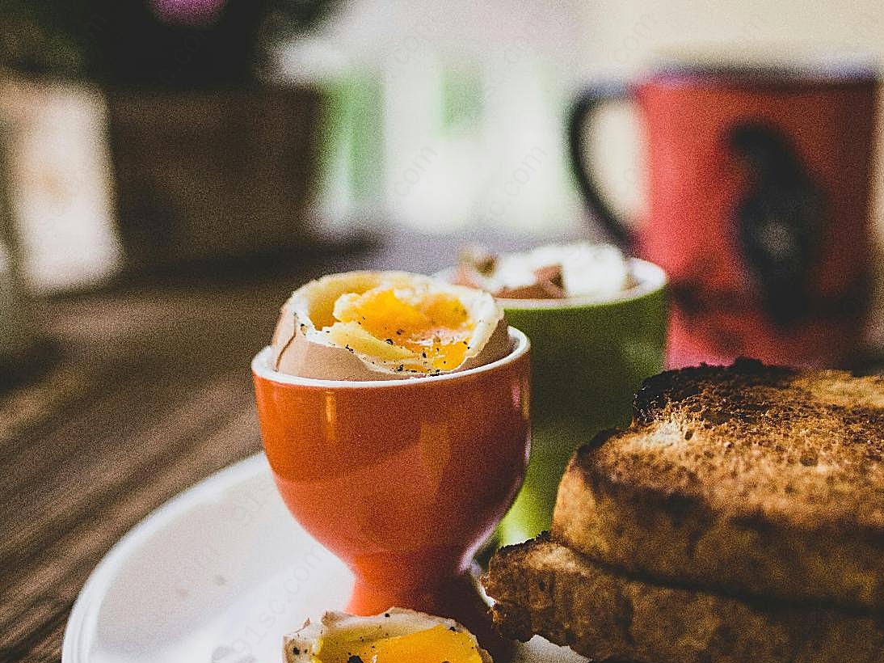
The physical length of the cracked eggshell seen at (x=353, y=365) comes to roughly 45 millimetres.
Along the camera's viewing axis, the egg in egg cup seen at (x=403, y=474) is 270 millimetres out.
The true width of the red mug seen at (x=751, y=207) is 89 millimetres.
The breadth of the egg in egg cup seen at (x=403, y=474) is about 54 millimetres.
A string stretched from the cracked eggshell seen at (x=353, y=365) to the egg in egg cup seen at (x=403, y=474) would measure 22 millimetres.
